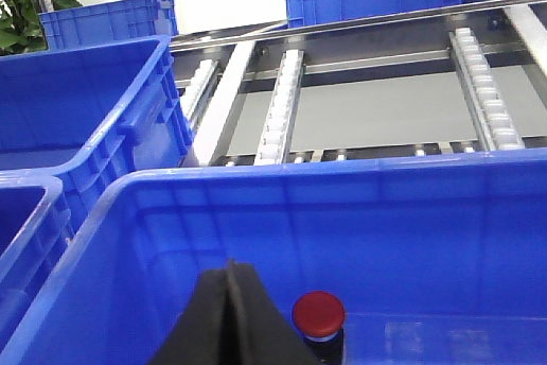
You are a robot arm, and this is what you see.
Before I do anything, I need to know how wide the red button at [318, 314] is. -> Approximately 37 mm.
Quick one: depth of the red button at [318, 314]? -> Its depth is about 386 mm.
